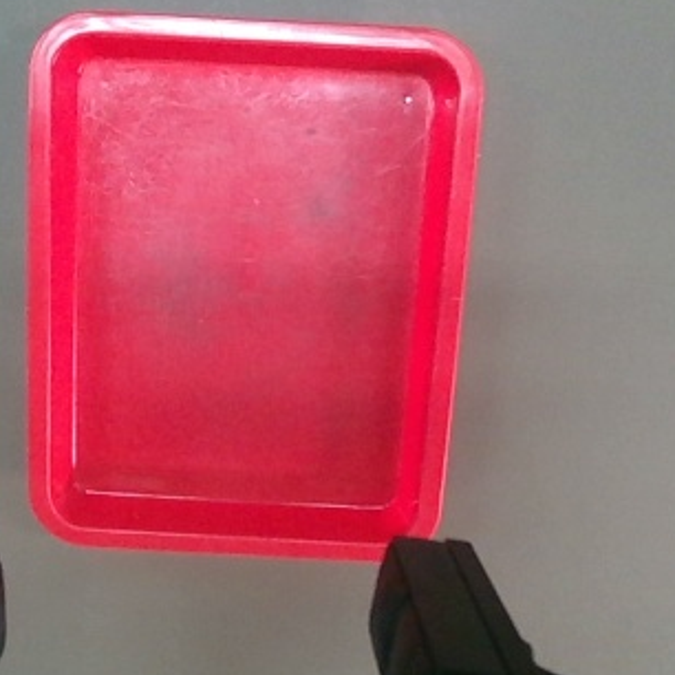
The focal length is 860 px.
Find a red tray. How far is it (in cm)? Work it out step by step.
Pixel: (252, 188)
Endpoints: (233, 550), (259, 22)
Size in the image = sqrt((259 - 233)**2 + (550 - 22)**2) = 529 px
Physical size ~ 33.1 cm
Depth = focal length * physical size / size in the image = 860 * 33.1 / 529 = 53.8 cm
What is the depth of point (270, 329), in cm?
55.1
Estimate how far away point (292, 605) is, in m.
0.589
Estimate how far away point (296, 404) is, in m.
0.560
